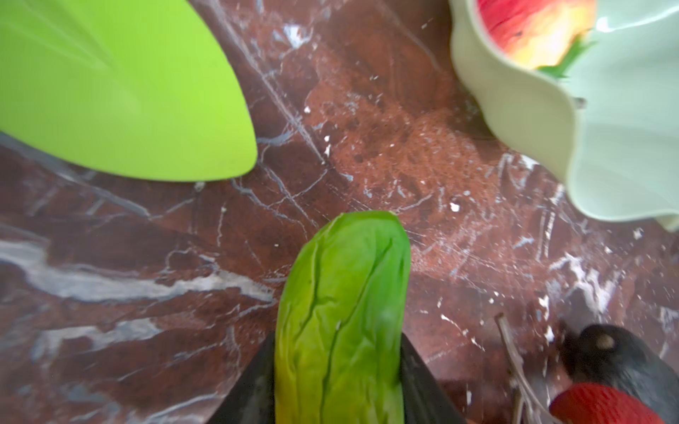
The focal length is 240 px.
Query: Which is nearer to the camera, would you say: the green-yellow oblong fruit @ (x=341, y=312) or the surface at (x=146, y=331)?
Result: the green-yellow oblong fruit @ (x=341, y=312)
Query: Which is nearer to the camera, would you say: the surface at (x=384, y=343) or the surface at (x=209, y=18)?
Result: the surface at (x=384, y=343)
Query: Which is nearer to the camera, would you say: the surface at (x=248, y=153) or the surface at (x=289, y=173)?
Result: the surface at (x=248, y=153)
Query: What's the distance between the green-yellow oblong fruit @ (x=341, y=312) and the surface at (x=84, y=115)?
Result: 0.108 metres
Query: distance from camera to the surface at (x=224, y=289)?
Result: 0.104 metres
